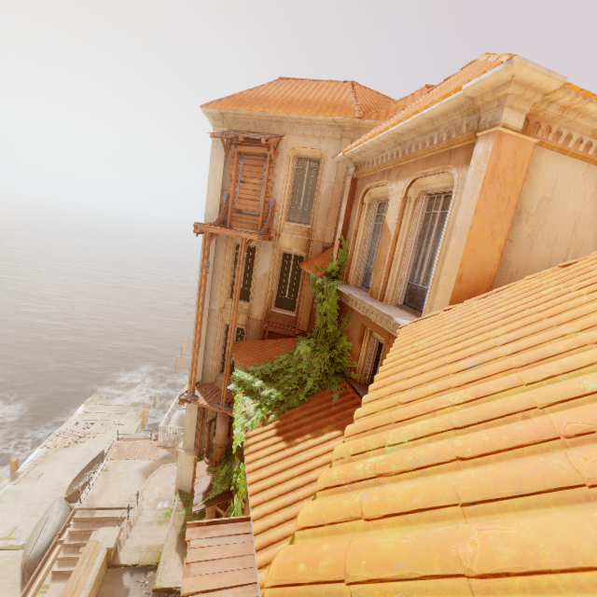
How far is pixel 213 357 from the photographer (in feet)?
47.2

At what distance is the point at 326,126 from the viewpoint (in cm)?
1125

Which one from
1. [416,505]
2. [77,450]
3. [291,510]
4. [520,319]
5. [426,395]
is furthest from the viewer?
[77,450]

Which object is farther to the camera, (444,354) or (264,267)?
(264,267)

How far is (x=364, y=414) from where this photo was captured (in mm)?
2285

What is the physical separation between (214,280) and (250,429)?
776 centimetres

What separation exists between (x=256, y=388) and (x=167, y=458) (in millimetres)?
16154

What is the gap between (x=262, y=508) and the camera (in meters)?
5.59

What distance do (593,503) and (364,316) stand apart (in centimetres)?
747

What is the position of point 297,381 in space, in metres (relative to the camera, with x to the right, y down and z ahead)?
(-0.04, 2.47, 8.84)

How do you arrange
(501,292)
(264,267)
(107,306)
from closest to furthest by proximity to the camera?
1. (501,292)
2. (264,267)
3. (107,306)

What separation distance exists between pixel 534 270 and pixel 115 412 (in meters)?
39.5

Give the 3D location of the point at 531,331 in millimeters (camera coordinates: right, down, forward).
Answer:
(1739, 247, 2230)

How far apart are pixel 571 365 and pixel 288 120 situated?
12.4m

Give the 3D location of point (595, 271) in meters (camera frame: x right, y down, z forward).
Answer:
(2.84, -0.25, 2.85)

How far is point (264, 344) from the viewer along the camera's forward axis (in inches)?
489

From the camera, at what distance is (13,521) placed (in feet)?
61.1

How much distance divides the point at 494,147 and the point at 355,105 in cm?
831

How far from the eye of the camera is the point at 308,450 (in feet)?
21.9

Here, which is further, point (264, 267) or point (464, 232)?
point (264, 267)

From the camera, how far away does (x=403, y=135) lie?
6.55 metres

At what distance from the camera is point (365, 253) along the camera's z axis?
9.12m

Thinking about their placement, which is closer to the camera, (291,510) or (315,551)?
(315,551)
